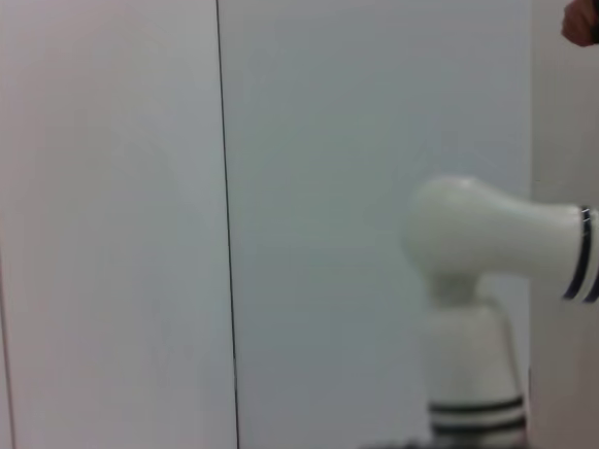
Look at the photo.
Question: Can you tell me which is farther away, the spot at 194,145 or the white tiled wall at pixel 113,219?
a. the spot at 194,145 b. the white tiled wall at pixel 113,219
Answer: a.

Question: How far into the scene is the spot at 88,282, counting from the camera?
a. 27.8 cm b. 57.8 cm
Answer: b.

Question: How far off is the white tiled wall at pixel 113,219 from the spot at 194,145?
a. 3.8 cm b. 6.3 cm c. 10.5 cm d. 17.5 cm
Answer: d.

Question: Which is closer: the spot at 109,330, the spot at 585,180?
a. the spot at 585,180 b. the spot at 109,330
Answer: b.

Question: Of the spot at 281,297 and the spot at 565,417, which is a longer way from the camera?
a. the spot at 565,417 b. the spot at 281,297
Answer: a.

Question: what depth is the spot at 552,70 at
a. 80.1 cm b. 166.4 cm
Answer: b.

